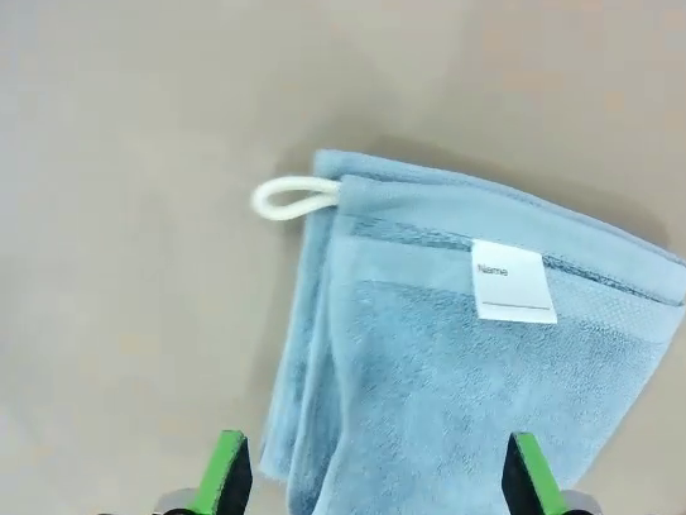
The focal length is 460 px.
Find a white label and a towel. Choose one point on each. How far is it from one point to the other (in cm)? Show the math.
White label: pixel (512, 292), depth ≈ 17.3 cm
Towel: pixel (402, 394), depth ≈ 19.8 cm
Difference in the image plane ≈ 6.0 cm
Depth difference = 19.8 − 17.3 = 2.5 cm
Total distance = √(difference in the image plane² + depth difference²) = √(6.0² + 2.5²) = 6.5 cm
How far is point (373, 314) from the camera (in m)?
0.182
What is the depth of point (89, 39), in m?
0.140
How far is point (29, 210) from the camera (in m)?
0.174
